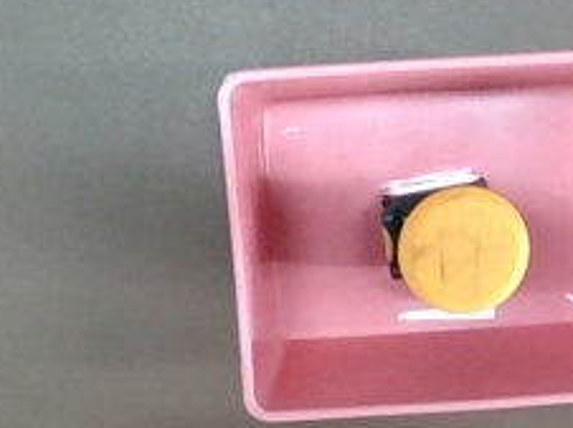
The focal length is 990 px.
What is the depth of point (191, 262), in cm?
37.0
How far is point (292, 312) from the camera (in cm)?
37.4
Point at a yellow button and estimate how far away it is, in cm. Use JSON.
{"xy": [465, 239], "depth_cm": 28.8}
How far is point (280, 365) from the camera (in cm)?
35.0
